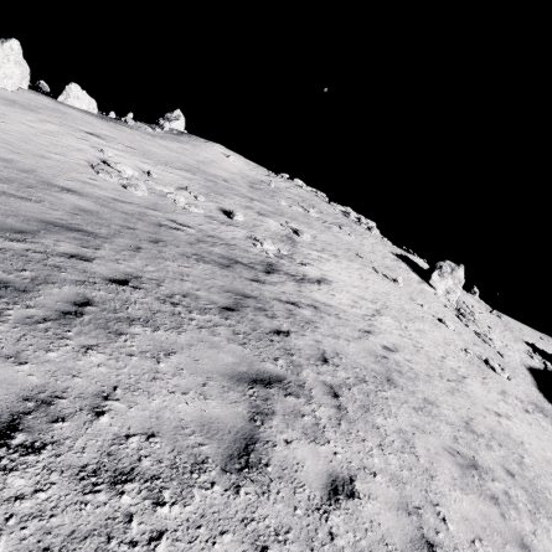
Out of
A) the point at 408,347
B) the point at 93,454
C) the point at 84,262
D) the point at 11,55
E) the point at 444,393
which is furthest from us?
the point at 11,55

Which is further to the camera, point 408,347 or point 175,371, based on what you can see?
point 408,347

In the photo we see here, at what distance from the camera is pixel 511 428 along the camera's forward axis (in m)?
11.6

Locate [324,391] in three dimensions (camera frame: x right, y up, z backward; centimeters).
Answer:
(82, -188, -663)

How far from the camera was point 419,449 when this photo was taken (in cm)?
645

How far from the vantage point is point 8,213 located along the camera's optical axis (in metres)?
8.09

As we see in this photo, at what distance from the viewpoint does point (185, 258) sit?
35.6 feet

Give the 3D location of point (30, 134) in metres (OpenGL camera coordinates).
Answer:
(-9.89, 5.76, -16.26)

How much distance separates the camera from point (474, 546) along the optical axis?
467cm

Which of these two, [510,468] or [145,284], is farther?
[510,468]

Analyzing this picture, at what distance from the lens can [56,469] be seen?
3.12m

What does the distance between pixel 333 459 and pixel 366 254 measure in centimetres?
2738

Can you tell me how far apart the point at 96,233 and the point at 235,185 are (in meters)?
22.1

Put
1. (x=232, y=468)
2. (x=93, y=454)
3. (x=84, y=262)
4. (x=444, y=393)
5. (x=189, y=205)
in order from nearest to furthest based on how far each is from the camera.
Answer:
(x=93, y=454)
(x=232, y=468)
(x=84, y=262)
(x=444, y=393)
(x=189, y=205)

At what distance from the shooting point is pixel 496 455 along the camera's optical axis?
8305 mm

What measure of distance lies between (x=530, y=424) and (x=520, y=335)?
97.3ft

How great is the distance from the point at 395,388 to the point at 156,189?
1408 centimetres

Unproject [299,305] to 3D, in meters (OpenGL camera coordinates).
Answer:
(0.73, -0.86, -11.80)

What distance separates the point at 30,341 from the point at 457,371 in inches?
601

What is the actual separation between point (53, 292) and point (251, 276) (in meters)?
7.35

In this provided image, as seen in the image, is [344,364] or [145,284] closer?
[145,284]

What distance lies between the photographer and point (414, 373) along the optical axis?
1122 cm

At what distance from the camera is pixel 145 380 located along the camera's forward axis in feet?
15.3
